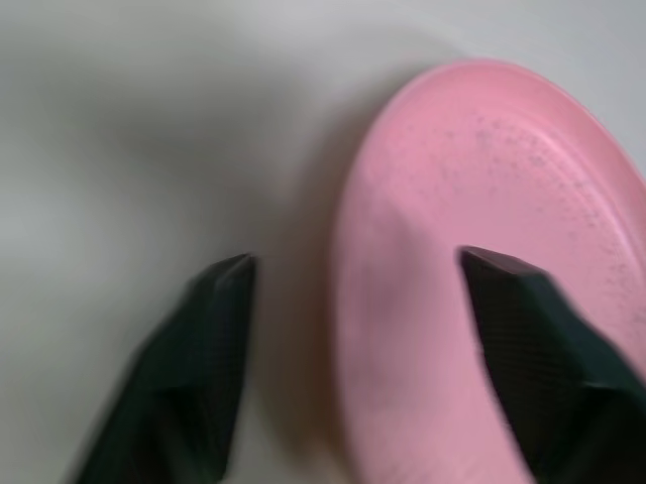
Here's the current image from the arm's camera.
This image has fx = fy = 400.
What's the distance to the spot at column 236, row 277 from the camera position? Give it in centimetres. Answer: 8.3
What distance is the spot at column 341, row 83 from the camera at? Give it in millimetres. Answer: 138
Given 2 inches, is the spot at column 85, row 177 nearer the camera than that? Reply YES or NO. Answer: NO
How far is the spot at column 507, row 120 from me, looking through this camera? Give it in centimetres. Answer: 17.4
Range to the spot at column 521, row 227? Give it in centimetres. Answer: 16.5
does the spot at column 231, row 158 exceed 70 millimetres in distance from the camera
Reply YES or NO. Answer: YES
